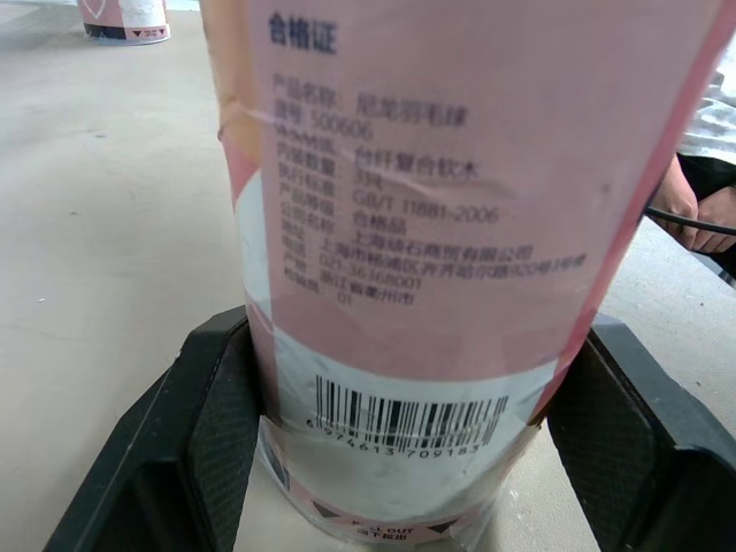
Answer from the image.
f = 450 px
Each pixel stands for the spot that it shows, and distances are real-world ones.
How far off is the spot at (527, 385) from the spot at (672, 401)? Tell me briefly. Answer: Approximately 19 mm.
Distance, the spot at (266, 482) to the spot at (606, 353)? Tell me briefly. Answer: Somewhere around 72 mm.
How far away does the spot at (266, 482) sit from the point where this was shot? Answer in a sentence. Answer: I'd say 95 mm.
